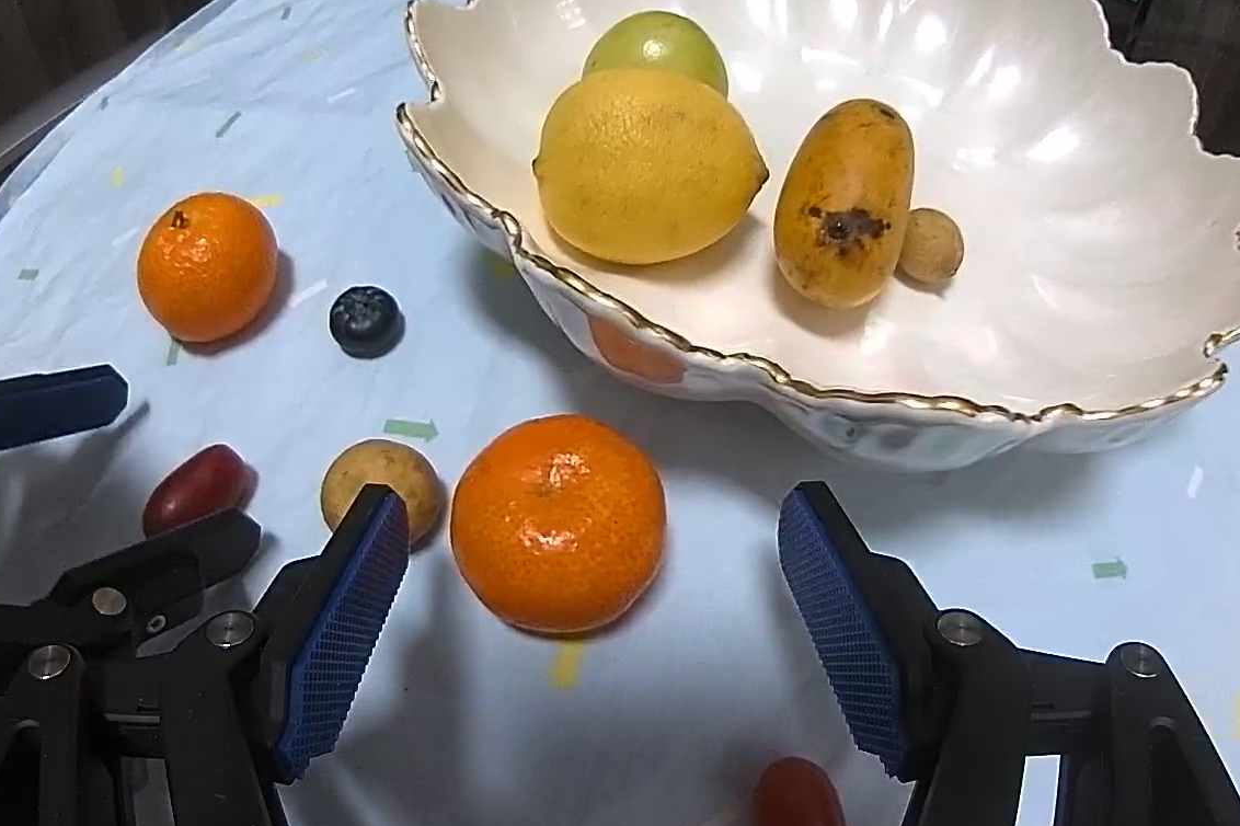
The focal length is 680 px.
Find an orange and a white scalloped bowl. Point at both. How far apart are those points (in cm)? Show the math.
Orange: at (555, 511), depth ≈ 12.2 cm
White scalloped bowl: at (1090, 308), depth ≈ 17.1 cm
Offset in the image plane ≈ 16.8 cm
Depth offset = 17.1 − 12.2 = 4.9 cm
Total distance = √(offset in the image plane² + depth offset²) = √(16.8² + 4.9²) = 17.5 cm
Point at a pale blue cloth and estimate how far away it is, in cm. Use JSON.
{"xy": [585, 807], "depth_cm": 11.0}
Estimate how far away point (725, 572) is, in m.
0.144
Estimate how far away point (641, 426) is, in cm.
17.0
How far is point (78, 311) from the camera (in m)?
0.193
